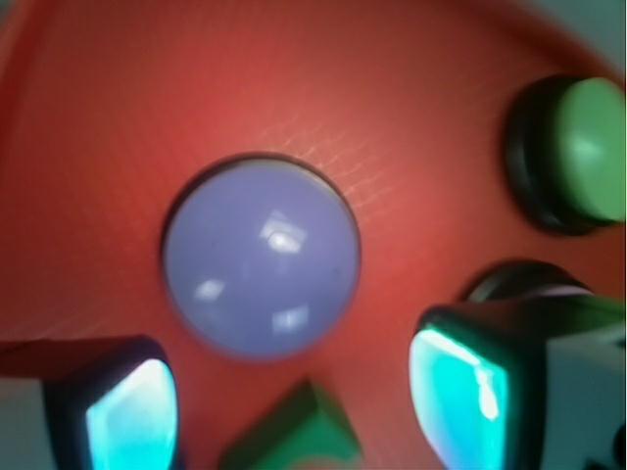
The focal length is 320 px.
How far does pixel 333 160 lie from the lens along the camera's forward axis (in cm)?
16.3

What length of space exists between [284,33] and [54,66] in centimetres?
11.1

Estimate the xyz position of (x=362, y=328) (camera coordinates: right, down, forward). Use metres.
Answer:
(0.034, 0.046, 0.166)

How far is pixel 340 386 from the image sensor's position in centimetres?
16.5

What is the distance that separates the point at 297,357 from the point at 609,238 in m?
0.22

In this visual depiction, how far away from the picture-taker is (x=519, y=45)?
0.18 m

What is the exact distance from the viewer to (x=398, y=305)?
16.9 cm

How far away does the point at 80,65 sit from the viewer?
0.14m

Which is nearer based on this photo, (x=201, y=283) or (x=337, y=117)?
(x=201, y=283)

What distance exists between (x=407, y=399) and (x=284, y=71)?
183 millimetres

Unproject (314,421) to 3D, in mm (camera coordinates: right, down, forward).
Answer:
(7, 77, 134)

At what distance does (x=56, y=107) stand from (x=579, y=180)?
249 millimetres

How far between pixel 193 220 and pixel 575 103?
0.19m

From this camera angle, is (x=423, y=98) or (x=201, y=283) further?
(x=423, y=98)

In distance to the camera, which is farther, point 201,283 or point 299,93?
point 299,93

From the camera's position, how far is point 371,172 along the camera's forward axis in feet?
0.55

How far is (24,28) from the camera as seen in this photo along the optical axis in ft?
0.42

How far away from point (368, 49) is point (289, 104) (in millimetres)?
54

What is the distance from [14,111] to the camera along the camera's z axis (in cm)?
13.4

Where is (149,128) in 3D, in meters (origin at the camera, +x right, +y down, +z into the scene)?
(-0.069, -0.051, 0.147)

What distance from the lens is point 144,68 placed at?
146mm
